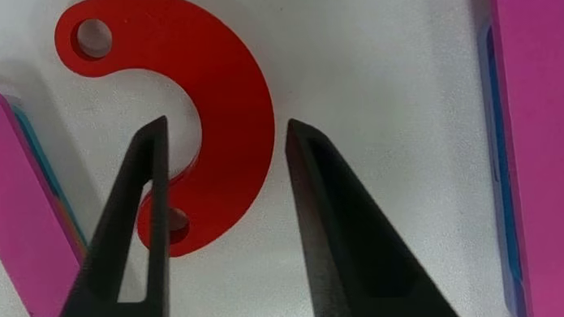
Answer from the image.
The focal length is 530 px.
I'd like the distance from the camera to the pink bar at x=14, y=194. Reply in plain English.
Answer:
That's 0.122 m.
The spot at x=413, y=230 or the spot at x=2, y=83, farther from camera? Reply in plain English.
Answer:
The spot at x=413, y=230 sits farther back.
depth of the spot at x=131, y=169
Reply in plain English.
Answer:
0.102 m from the camera.
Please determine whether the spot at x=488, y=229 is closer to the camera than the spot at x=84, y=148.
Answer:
no
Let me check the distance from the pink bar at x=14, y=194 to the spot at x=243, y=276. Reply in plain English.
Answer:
0.066 m or so.
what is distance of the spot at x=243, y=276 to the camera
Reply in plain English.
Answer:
It's 0.147 m away.
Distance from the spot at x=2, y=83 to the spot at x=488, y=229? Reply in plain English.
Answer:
It comes to 0.135 m.
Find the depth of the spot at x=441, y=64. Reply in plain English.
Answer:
It's roughly 0.139 m from the lens.
